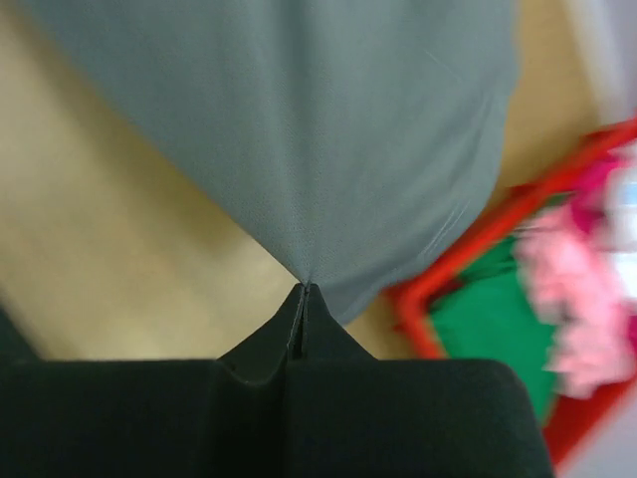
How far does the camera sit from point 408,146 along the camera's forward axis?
14.78 inches

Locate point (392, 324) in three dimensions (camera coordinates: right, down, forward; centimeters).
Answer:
(7.8, 9.1, 42.8)

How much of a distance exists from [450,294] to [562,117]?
30.0cm

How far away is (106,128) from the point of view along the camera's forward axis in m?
0.319

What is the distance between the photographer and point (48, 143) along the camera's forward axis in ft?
1.001

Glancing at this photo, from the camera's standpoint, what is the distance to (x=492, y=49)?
1.446 feet

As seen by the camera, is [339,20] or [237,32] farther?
[339,20]

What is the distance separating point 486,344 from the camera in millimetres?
408

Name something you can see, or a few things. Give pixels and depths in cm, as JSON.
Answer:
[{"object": "cloth", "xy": [318, 119], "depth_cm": 33.5}]

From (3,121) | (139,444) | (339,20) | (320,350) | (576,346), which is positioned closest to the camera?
(139,444)

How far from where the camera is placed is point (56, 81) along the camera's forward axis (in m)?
0.304

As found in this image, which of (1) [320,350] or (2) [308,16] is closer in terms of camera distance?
(1) [320,350]

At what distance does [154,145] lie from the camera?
1.083ft

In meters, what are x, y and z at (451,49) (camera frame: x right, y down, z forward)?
(0.139, -0.205, 0.415)

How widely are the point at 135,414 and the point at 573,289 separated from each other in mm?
442

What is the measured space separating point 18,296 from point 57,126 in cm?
13.7

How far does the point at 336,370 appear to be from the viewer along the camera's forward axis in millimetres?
34

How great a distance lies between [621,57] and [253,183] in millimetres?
531
